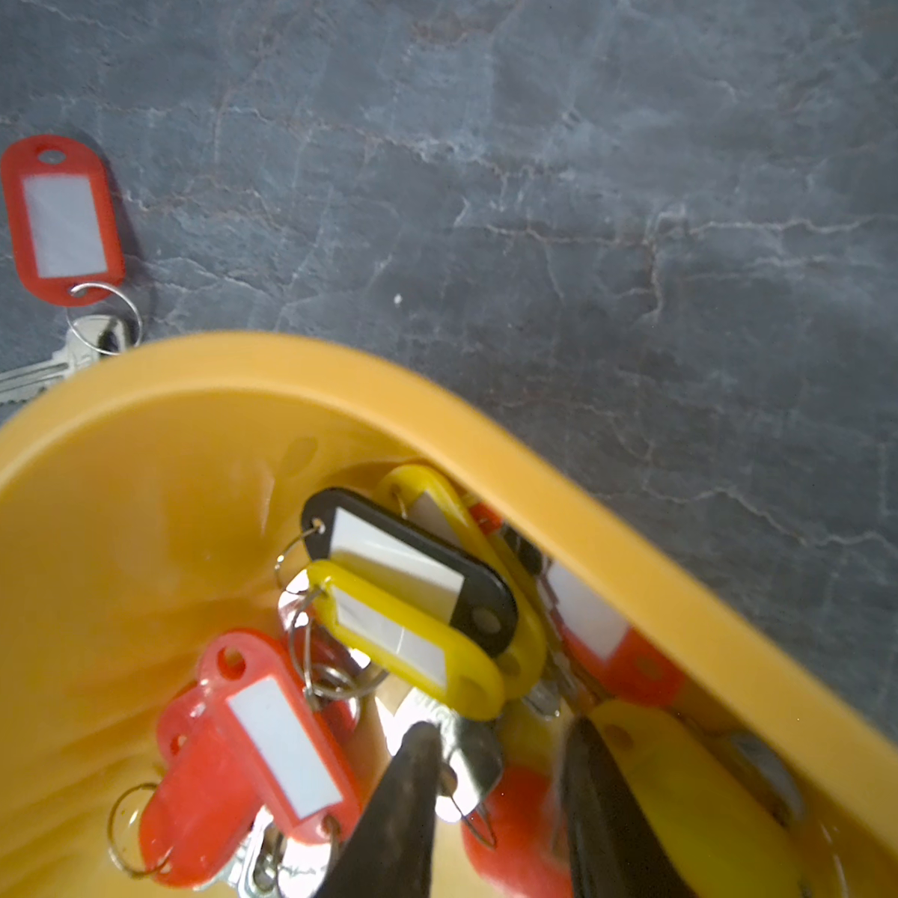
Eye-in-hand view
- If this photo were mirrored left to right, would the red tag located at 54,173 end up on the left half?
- no
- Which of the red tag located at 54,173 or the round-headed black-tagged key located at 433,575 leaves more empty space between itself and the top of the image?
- the round-headed black-tagged key
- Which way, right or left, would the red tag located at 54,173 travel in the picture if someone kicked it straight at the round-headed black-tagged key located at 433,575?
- right
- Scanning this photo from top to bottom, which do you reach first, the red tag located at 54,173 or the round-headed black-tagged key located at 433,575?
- the red tag
